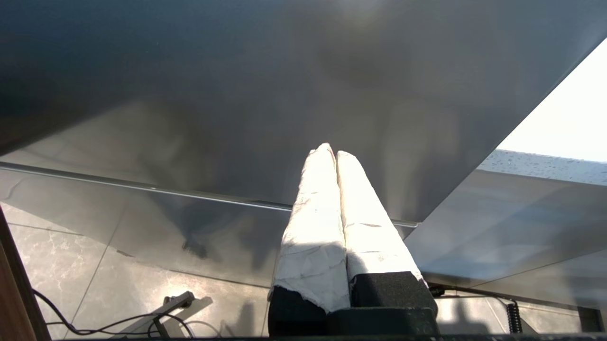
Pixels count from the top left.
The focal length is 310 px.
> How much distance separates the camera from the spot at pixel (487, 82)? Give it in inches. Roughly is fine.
That's 7in.
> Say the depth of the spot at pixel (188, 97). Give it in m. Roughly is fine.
Estimated at 0.21m.
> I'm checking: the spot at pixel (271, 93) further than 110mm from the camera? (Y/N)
Y
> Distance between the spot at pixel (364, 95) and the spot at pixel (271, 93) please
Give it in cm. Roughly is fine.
approx 6cm
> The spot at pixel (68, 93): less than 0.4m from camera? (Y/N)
Y
